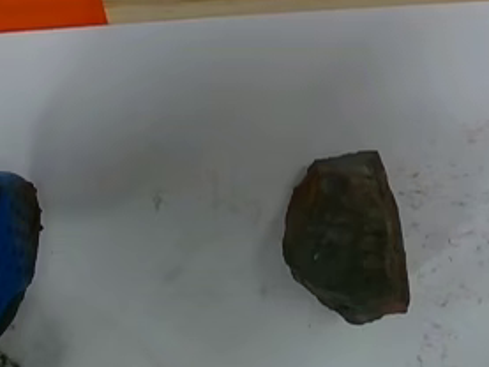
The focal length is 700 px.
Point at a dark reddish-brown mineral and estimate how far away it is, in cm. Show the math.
Pixel: (343, 244)
Edges: (328, 159), (356, 324)
Apparent span = √((356 - 328)² + (324 - 159)²) = 167 px
Actual span ≈ 2.7 cm
Distance = focal length · actual span / apparent span = 700 · 2.7 / 167 = 11.3 cm
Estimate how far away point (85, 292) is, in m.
0.128
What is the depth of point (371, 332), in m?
0.129
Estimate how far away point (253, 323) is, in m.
0.129
